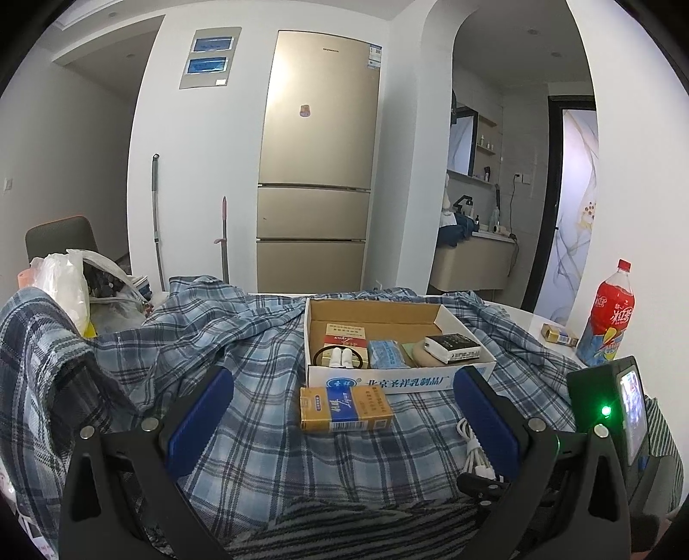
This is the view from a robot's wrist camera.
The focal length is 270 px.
more distant of the plaid shirt seen at (x=241, y=345) / the yellow-and-blue packet seen at (x=347, y=408):
plaid shirt
3D dist pixel (x=179, y=195) to the cardboard box seen at (x=398, y=381) (mm):
1655
distance from camera to the cardboard box seen at (x=398, y=381) (mm):
276
d_depth(pixel (x=179, y=195), pixel (x=125, y=308)) (mm):
1013
pixel (x=465, y=213) depth value (mm):
1898
pixel (x=422, y=395) camera range (mm):
289
the plaid shirt seen at (x=241, y=345) distance from pixel (x=327, y=487) (mm):
237
distance from the yellow-and-blue packet seen at (x=347, y=408) to pixel (x=422, y=395) (mm):
108
